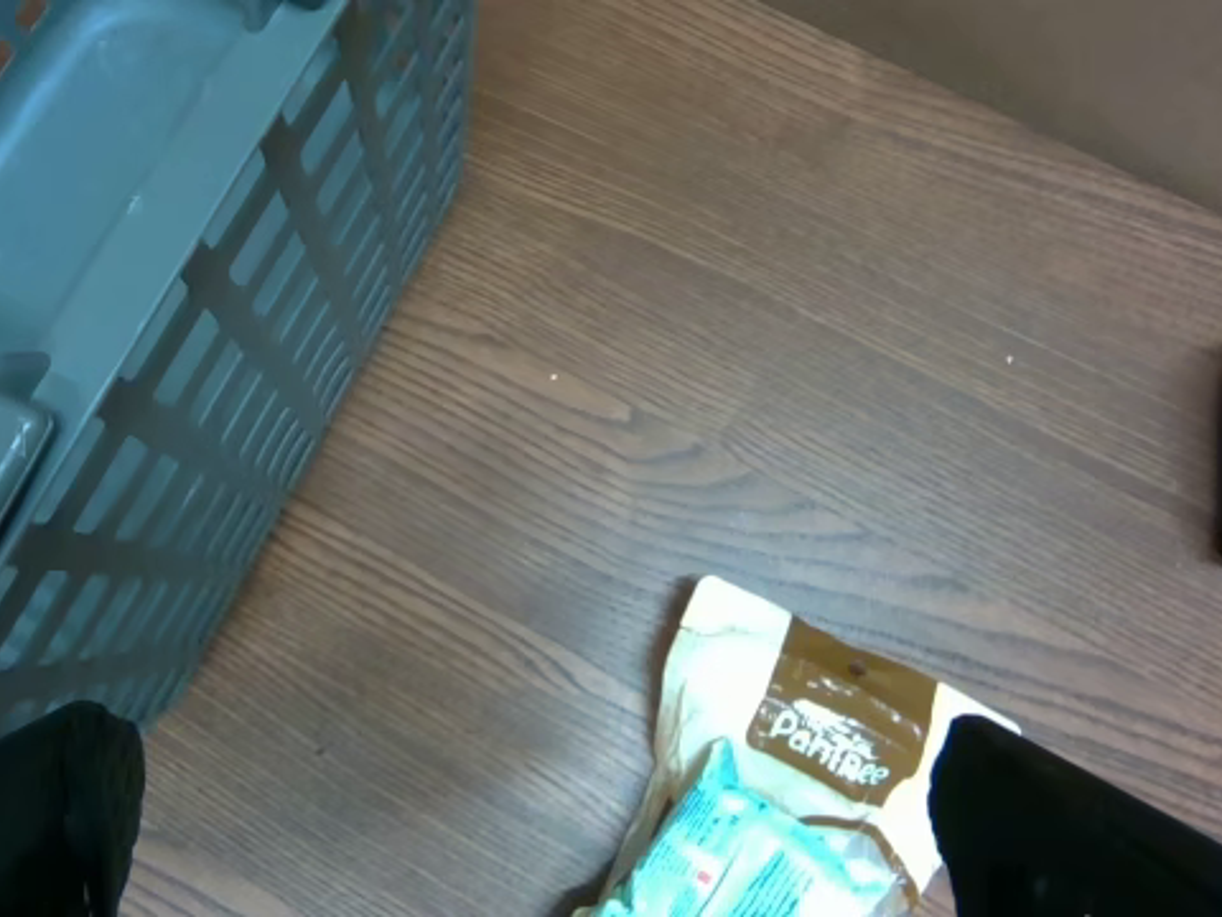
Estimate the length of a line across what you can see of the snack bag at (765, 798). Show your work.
True size ≈ 12.6 cm
Edge pixels: (655, 748), (930, 875)
Size in the image = sqrt((930 - 655)^2 + (875 - 748)^2) = 303 px
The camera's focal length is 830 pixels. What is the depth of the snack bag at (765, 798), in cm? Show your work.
Depth = focal length * true size / size in the image = 830 * 12.6 / 303 = 34.5 cm
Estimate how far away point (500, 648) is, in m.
0.399
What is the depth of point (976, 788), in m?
0.087
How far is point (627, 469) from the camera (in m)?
0.417
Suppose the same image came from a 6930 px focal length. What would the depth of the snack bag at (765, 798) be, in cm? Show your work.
Depth = focal length * true size / size in the image = 6930 * 12.6 / 303 = 288.2 cm
